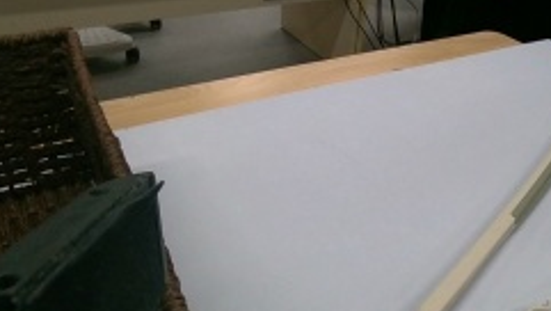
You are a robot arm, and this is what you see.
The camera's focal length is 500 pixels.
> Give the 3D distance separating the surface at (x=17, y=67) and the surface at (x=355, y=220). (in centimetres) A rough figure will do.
about 25 cm
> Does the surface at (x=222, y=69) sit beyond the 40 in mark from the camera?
yes
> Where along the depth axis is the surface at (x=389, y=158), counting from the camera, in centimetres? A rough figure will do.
about 43 cm
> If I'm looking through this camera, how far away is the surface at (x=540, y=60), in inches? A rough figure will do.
about 24 in
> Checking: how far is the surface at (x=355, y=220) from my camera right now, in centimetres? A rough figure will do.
about 37 cm
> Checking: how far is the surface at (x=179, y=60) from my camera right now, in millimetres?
about 1991 mm
